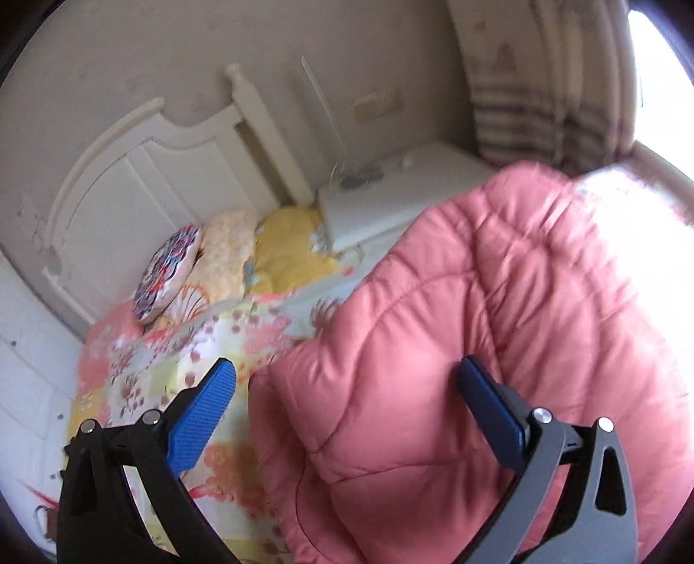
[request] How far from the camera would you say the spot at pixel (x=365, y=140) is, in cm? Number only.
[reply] 86.0
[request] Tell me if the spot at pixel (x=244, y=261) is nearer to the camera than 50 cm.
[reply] No.
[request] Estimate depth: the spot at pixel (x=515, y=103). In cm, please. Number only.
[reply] 50.7
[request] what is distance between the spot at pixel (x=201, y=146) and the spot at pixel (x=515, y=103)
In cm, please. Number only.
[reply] 99.6
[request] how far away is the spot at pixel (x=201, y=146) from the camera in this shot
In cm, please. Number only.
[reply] 73.2
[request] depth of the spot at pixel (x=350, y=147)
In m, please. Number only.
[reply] 0.871
